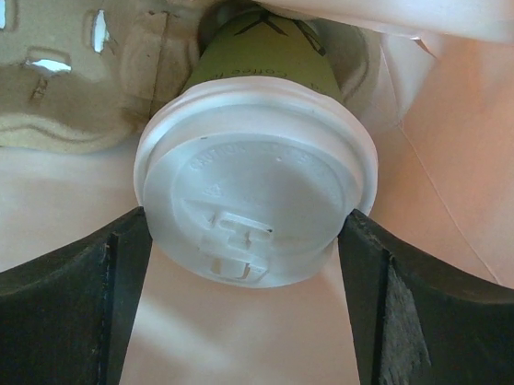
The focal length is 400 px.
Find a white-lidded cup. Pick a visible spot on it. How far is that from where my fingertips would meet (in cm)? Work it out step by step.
Where the fingertips would meet: at (243, 215), depth ≈ 14.9 cm
White-lidded cup: at (255, 192), depth ≈ 12.7 cm
Forward = object depth - fingertip depth = 12.7 - 14.9 = -2.2 cm
Right of the fingertips ≈ 0.5 cm
Down from the fingertips ≈ -1.0 cm
Straight-line distance = √(forward² + right² + down²) = √((-2.2)² + 0.5² + (-1.0)²) = 2.5 cm
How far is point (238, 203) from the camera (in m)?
0.130
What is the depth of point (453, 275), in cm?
8.3
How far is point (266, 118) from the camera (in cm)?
11.5
